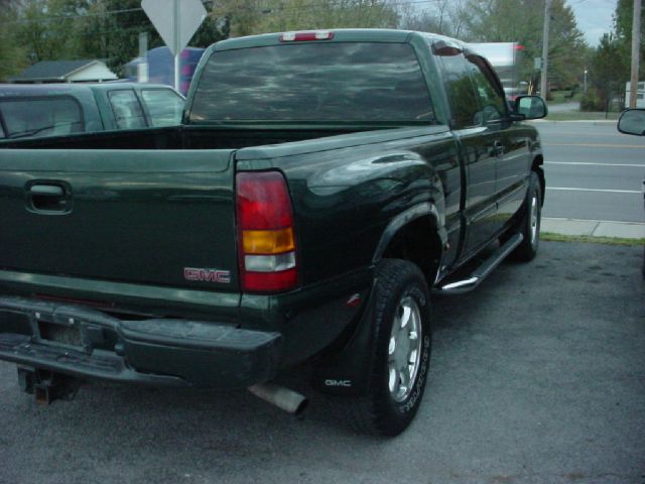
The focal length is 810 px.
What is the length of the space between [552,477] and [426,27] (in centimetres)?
6099

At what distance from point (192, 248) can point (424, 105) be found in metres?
2.22

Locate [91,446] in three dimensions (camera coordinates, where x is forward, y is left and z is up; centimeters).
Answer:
(392, 112, -99)

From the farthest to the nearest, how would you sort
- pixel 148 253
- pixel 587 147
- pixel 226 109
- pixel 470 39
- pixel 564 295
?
pixel 470 39 > pixel 587 147 > pixel 564 295 > pixel 226 109 > pixel 148 253

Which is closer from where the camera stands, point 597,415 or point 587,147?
point 597,415

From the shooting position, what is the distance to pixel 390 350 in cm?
386

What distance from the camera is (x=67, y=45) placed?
235 feet

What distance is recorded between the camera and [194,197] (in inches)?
122

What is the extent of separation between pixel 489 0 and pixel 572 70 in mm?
17823

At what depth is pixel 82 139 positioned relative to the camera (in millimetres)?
4656

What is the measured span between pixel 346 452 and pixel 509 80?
2633 cm

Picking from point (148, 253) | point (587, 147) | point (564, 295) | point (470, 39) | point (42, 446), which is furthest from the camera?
point (470, 39)

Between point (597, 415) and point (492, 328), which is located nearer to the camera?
point (597, 415)

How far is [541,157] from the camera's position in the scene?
7586 millimetres

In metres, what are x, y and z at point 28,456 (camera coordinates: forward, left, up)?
(3.79, 1.38, -1.00)

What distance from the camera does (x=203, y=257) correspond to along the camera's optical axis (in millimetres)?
3154

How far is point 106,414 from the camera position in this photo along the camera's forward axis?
14.1ft

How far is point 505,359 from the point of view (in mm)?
5039

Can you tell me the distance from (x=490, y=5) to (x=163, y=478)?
64363mm

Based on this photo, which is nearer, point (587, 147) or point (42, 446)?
point (42, 446)

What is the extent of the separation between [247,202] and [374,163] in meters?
0.88

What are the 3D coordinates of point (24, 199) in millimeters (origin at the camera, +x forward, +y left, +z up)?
(3490, 1283, 184)

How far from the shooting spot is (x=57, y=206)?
3443 millimetres
